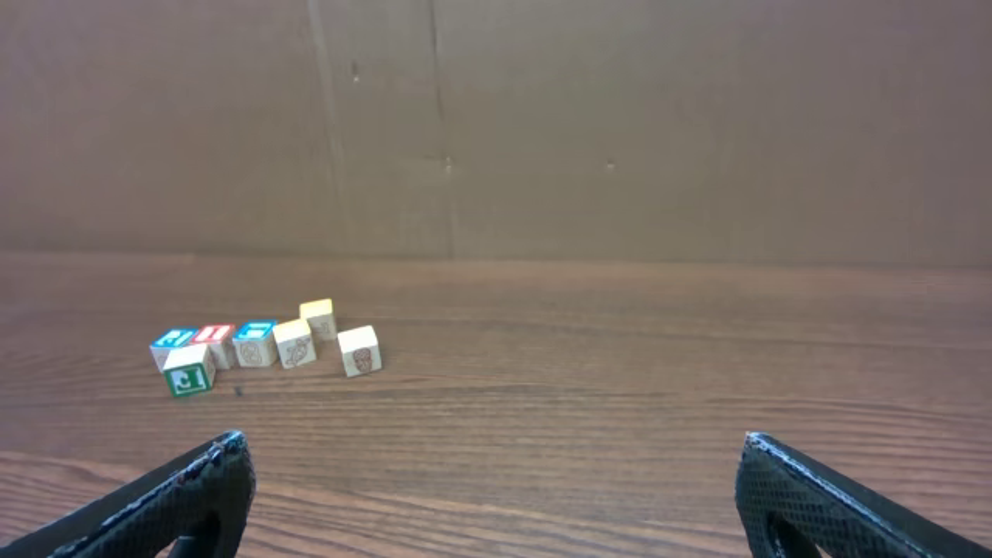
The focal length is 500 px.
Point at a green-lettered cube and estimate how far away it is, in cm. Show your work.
Pixel: (191, 371)
Edge pixels: (184, 348), (194, 392)
Span in pixels = sqrt((194 - 184)**2 + (392 - 348)**2) = 45 px
Actual span ~ 3.8 cm
Depth = focal length * actual span / span in pixels = 500 * 3.8 / 45 = 42.2 cm
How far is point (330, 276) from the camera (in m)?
0.629
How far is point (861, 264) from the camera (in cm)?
57.1
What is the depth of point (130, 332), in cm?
52.6
